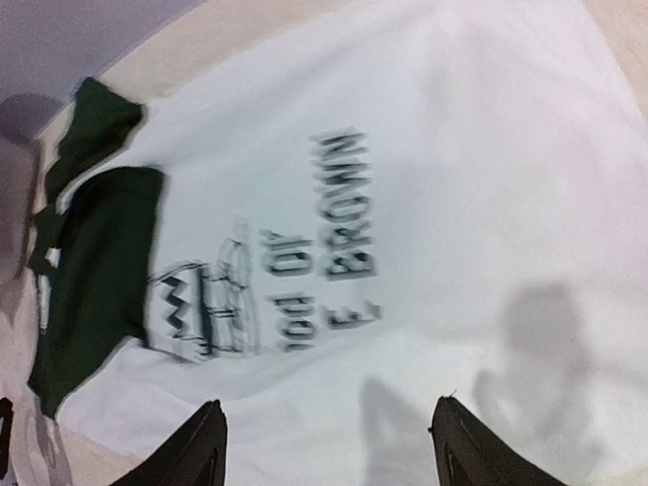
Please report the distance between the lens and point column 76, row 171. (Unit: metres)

0.324 metres

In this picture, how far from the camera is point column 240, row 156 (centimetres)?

24.2 centimetres

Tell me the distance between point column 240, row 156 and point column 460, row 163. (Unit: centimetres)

15.2 centimetres

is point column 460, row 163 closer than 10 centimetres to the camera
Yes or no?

no

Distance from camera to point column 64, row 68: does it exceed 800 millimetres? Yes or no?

no

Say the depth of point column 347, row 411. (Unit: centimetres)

18.2 centimetres

